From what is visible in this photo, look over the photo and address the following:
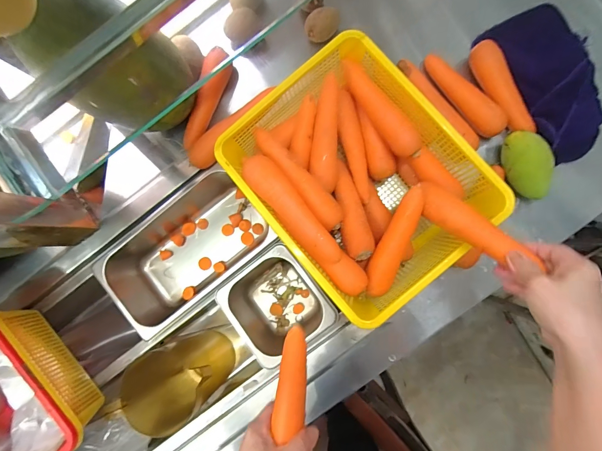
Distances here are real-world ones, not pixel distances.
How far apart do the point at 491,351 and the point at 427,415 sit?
1.286 feet

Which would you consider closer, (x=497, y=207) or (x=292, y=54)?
(x=497, y=207)

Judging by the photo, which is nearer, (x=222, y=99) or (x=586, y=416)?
(x=586, y=416)

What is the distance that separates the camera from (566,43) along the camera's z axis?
0.544m

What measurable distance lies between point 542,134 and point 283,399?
553 mm

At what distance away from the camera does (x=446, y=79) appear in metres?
0.554

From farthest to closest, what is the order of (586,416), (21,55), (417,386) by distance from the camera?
(417,386) → (21,55) → (586,416)

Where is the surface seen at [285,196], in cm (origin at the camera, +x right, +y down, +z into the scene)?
(-2.1, -3.9, 43.5)

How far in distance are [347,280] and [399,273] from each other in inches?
4.01

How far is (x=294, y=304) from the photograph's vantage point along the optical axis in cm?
66.6

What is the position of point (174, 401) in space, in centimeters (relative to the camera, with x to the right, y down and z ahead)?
(-26.3, 36.5, 68.3)

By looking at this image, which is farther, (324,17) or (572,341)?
(324,17)

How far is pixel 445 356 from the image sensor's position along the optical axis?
1.397 metres

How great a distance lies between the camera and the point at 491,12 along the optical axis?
90.9 centimetres

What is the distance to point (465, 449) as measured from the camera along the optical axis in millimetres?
1354

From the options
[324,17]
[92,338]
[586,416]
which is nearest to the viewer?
[586,416]

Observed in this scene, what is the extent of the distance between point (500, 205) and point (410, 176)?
0.137 metres

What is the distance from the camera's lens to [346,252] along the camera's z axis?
46.6cm

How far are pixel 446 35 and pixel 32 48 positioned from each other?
106.9cm

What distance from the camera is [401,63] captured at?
55.7 centimetres

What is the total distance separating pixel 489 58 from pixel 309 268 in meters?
0.442

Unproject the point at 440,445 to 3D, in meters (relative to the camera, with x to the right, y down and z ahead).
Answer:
(0.590, 0.934, 1.391)

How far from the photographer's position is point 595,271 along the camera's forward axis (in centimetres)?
30.3
